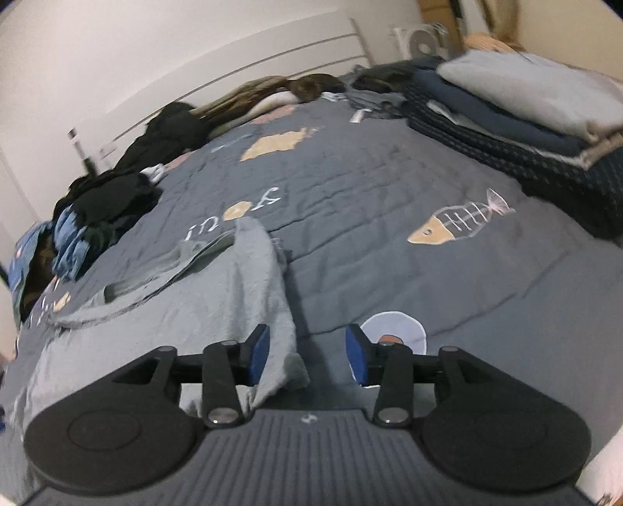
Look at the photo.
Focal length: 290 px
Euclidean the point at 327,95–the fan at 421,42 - 31.5 inches
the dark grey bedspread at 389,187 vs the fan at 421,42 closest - The dark grey bedspread
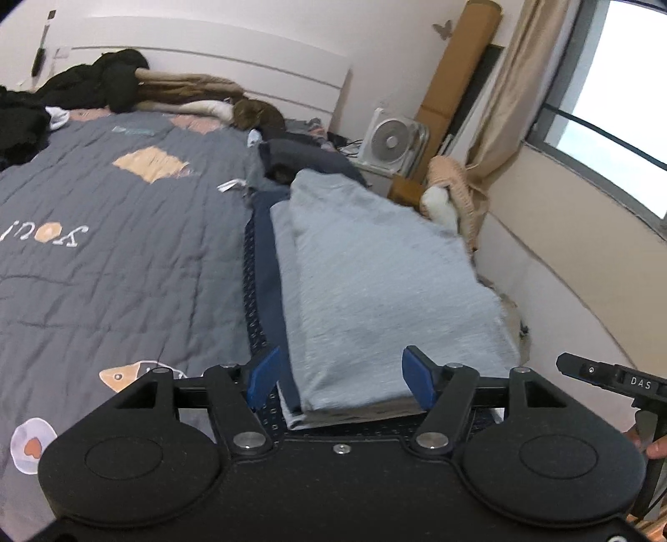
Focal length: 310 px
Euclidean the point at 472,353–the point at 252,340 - 9.3 inches
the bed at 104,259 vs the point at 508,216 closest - The bed at 104,259
